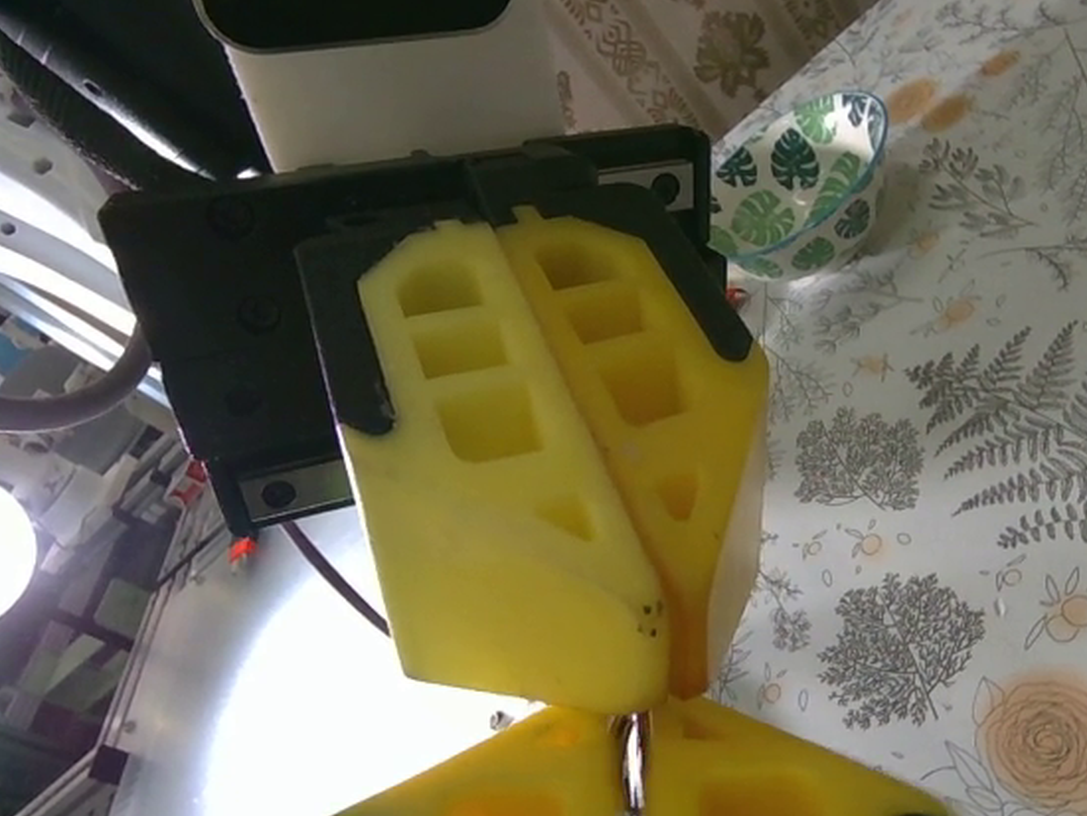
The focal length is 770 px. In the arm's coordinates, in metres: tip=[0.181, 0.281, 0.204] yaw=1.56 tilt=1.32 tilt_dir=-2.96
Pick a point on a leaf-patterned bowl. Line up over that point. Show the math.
Leaf-patterned bowl: pixel (797, 190)
Where the gripper would land: (630, 731)
Gap right in the image ≈ 0.014 m
Gap up in the image ≈ 0.396 m
Image right, in the arm's axes = (cos(yaw), sin(yaw)) = (cos(1.56), sin(1.56)) = (0.011, 1.000)
Image up, in the arm's axes = (-sin(yaw), cos(yaw)) = (-1.000, 0.011)
Move = gap right * image right + gap up * image up = 0.014 * (0.011, 1.000) + 0.396 * (-1.000, 0.011) = (-0.396, 0.018) m
New position = tip + move = (0.181, 0.281) + (-0.396, 0.018) = (-0.215, 0.299) m
Length of the move = sqrt((-0.396)^2 + 0.018^2) = 0.396 m
Lined up to begin with (within 0.02 m)? 0.396 >= 0.02, so no
